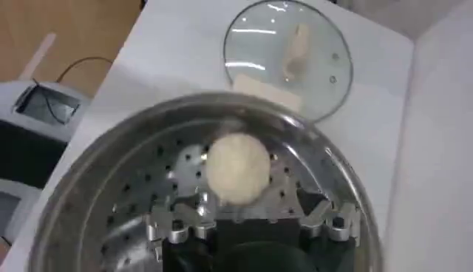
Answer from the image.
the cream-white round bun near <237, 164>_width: 68 millimetres.
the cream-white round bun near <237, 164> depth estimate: 242 millimetres.
